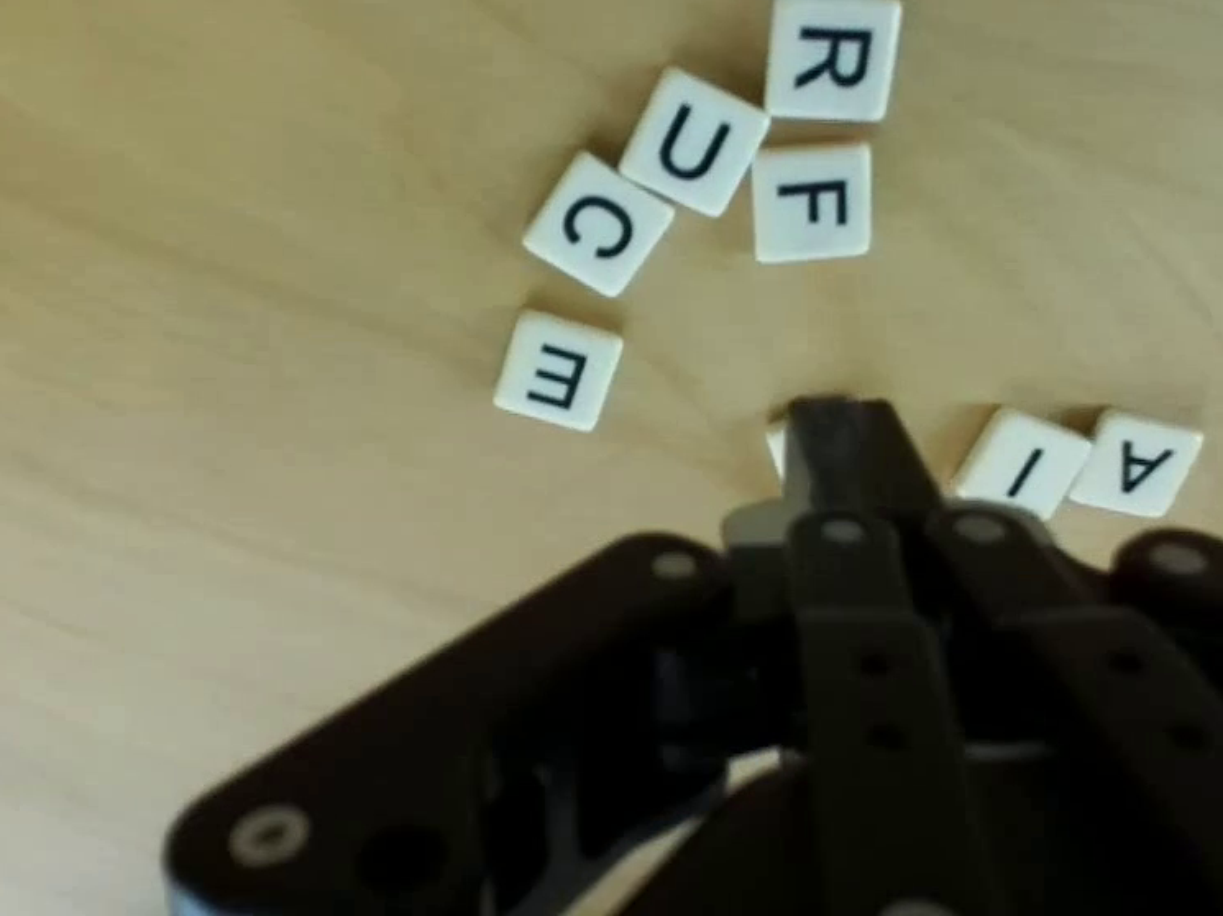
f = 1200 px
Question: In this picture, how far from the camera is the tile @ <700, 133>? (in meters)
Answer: About 0.188 m.

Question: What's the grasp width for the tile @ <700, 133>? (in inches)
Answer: About 0.7 in.

